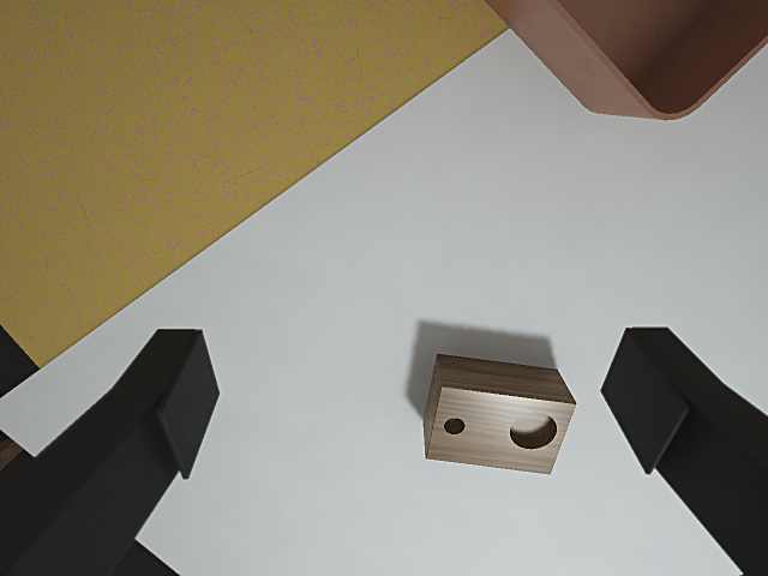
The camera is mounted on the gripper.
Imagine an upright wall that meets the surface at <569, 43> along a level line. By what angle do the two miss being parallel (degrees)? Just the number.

0

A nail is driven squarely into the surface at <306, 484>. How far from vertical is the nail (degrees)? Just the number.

0

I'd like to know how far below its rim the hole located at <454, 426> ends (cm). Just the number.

0.7

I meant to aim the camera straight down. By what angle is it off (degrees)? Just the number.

23

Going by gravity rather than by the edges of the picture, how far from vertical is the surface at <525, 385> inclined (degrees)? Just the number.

0

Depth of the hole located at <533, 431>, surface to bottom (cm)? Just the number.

0.9

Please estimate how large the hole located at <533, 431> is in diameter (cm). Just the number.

2.7

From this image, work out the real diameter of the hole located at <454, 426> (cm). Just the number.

1.2

